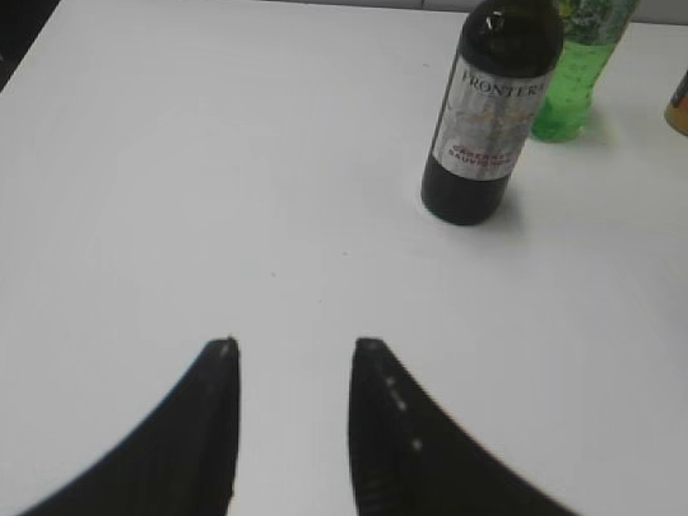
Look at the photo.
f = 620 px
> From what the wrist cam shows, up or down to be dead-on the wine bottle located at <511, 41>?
Up.
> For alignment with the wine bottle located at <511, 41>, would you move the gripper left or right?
Right.
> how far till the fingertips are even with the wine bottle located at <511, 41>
26.2 cm.
